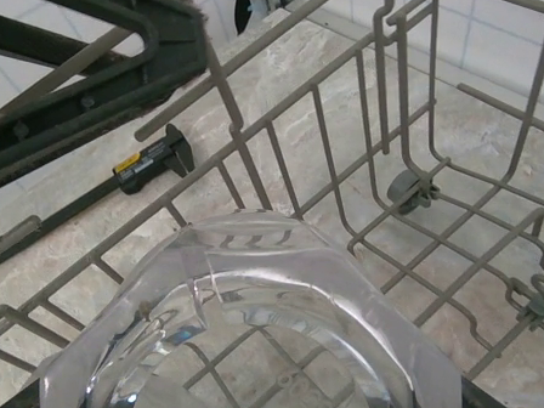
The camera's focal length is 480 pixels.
The point at (438, 200) or the point at (453, 404): which one is nearer the camera?
[A] the point at (453, 404)
[B] the point at (438, 200)
=> [A] the point at (453, 404)
The point at (249, 105) or the point at (233, 207): which one is nearer the camera?
[A] the point at (233, 207)
[B] the point at (249, 105)
=> [A] the point at (233, 207)
The point at (54, 100) or the point at (85, 216): which one is nearer the camera?
[A] the point at (54, 100)
[B] the point at (85, 216)
=> [A] the point at (54, 100)
Camera distance of the point at (64, 92)?
[A] 44 millimetres
[B] 190 millimetres
[C] 92 millimetres
[D] 21 millimetres
=> [C] 92 millimetres
Calculate the distance from the point at (54, 100) to the point at (85, 216).
[A] 376 millimetres
[B] 251 millimetres
=> [A] 376 millimetres
How long would a straight line from the point at (233, 207) to the point at (64, 92) be?
[A] 195 millimetres
[B] 121 millimetres
[C] 315 millimetres
[D] 75 millimetres
=> [C] 315 millimetres
